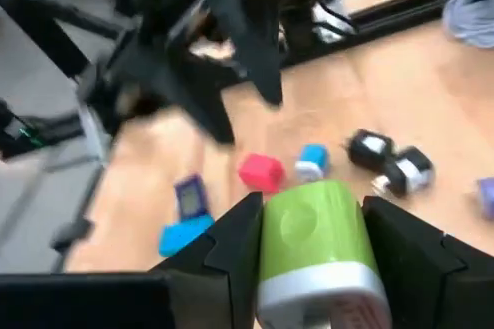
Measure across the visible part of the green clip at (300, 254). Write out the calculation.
Real size ≈ 2.8 cm
Opposite edges: (260, 254), (373, 254)
Apparent size = 373 − 260 = 113 px
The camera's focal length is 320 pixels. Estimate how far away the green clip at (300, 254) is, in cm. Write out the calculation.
Distance from the camera = focal length × real size ÷ apparent size = 320 × 2.8 ÷ 113 = 7.9 cm
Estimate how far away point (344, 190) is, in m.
0.089
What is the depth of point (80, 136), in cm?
61.6
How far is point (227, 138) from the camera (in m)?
0.168
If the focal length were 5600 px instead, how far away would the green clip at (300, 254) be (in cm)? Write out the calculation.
Distance from the camera = focal length × real size ÷ apparent size = 5600 × 2.8 ÷ 113 = 138.8 cm
